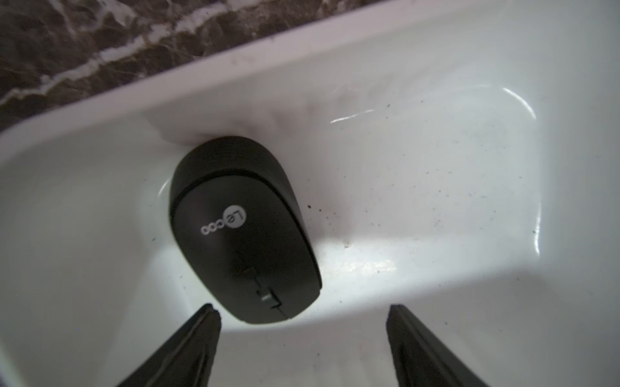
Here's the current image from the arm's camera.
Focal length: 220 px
1. Where along the depth axis is the storage box seen at <436, 83>, counting from the camera?
About 108mm
2. From where the camera stands, is pixel <474, 328> or pixel <218, 268> closer?
Pixel <218, 268>
3. How far away from the viewer does the black mouse seen at <241, 231> sit?
About 92mm
4. Not the pixel distance, the real one: how far is the black mouse seen at <241, 231> from the storage box seen at <436, 83>?
About 115mm
5. How far away does pixel <154, 210> sit from the point where this was shot?
About 121mm
6. Camera distance of pixel <551, 61>?
About 107mm
7. Which of pixel <520, 280> and pixel <85, 56> is at the front, depth-wise?
Pixel <85, 56>
8. Tell me the distance from the viewpoint to pixel <459, 147>.
About 115mm
